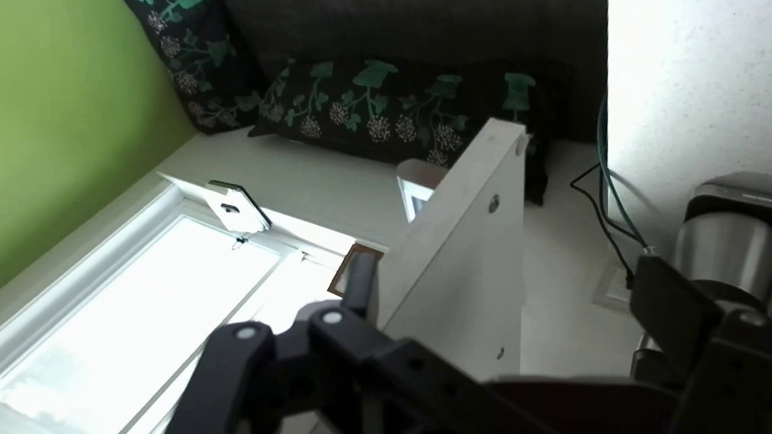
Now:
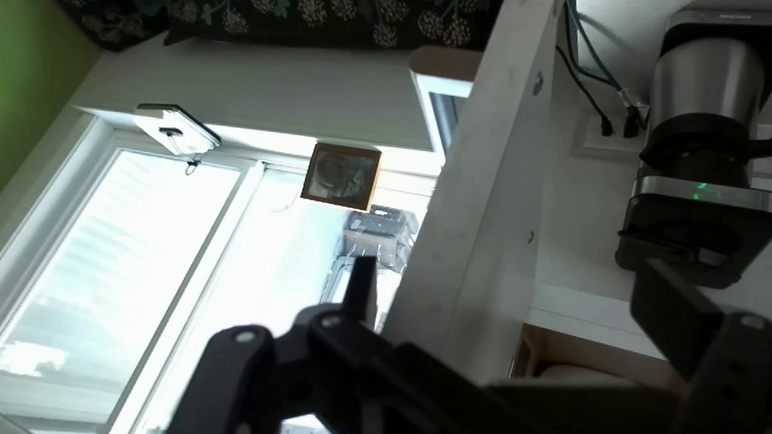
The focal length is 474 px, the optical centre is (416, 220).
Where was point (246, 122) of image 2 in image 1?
[297, 213]
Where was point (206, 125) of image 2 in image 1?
[262, 209]
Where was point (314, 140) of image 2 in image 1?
[352, 240]
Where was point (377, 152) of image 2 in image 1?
hidden
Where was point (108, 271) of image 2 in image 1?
[133, 324]
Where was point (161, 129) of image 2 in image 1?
[222, 205]
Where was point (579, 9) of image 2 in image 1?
[610, 166]
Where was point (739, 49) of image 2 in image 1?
[762, 229]
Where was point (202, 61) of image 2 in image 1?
[275, 154]
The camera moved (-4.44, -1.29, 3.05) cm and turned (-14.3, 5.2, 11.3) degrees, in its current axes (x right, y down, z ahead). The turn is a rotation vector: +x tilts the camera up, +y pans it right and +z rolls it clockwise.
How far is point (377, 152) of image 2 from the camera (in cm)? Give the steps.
Match in image 1: hidden, so can't triangulate
Depth by eye ≈ 115.0 cm
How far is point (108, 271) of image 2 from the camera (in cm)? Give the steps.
Match in image 1: (133, 324)
Lens distortion: small
With the camera's turn undone = (133, 324) rotated by (14.3, -5.2, -11.3) degrees = (99, 266)
Disparity in x = 99 − 108 = -9 px, too small to triangulate
Depth by eye ≈ 130.1 cm
